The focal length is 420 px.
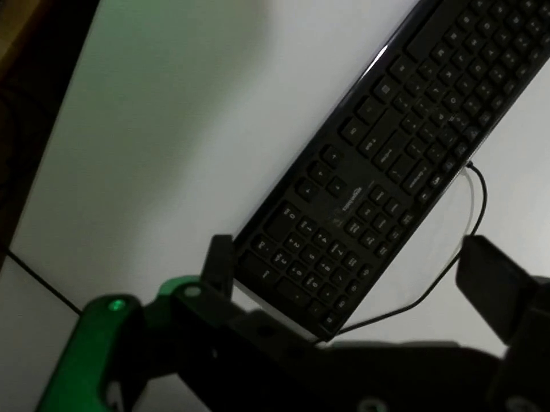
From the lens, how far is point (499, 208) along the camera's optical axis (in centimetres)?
45.7

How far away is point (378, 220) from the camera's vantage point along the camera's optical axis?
1.301ft

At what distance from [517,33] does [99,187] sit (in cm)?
40.7

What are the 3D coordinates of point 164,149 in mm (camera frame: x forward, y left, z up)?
(354, 94, 48)

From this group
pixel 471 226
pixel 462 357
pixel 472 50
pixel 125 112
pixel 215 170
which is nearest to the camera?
pixel 462 357

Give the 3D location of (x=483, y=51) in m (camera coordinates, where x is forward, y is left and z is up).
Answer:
(0.396, -0.193, 0.143)

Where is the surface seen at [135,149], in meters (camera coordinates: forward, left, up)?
(0.349, 0.117, 0.047)

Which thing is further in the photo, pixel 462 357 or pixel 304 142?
pixel 304 142

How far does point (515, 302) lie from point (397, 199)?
0.917 ft

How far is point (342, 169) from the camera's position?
1.265 feet

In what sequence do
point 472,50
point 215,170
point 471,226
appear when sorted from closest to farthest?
point 215,170
point 472,50
point 471,226

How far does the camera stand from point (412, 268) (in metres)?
0.44

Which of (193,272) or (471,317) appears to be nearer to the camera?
(193,272)

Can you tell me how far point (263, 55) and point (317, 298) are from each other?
0.23m

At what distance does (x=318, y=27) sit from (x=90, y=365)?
351 mm

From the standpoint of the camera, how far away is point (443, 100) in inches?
15.57

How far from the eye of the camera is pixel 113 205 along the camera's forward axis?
1.153 feet

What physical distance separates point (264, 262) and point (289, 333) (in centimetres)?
29.1

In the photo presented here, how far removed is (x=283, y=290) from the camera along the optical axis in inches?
15.24

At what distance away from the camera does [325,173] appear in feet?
1.25

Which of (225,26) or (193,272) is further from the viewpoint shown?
(193,272)

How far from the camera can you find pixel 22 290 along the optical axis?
34.7cm

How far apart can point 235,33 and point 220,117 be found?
0.07 m
